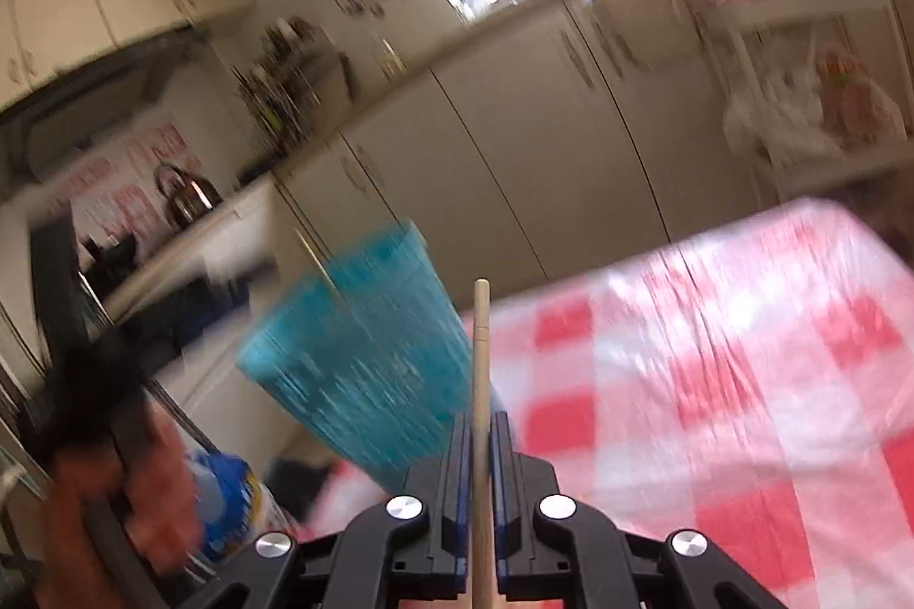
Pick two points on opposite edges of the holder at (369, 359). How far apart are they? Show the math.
True size ~ 10.9 cm
Edges: (309, 430), (444, 289)
Size in pixels = sqrt((444 - 309)**2 + (430 - 289)**2) = 195 px
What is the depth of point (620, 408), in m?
0.270
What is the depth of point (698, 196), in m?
0.892
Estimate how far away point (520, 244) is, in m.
1.198
